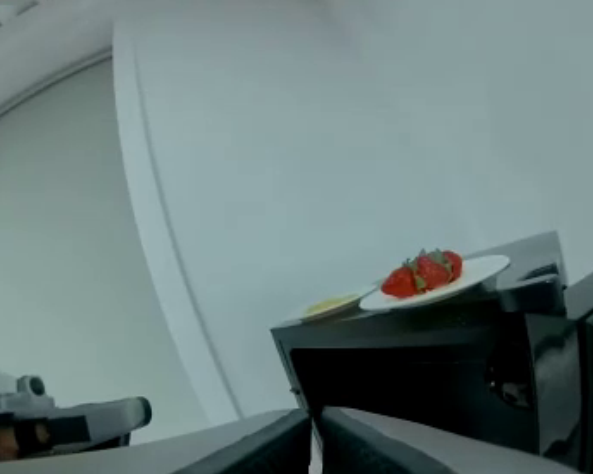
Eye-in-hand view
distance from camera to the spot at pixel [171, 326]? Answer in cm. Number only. 72.9
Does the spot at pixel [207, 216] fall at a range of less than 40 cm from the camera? No
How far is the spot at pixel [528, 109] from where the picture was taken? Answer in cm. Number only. 51.7
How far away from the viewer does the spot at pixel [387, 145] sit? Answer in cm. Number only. 95.4
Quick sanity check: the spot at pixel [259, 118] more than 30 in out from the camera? Yes
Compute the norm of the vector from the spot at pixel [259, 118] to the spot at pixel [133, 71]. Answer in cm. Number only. 61.2
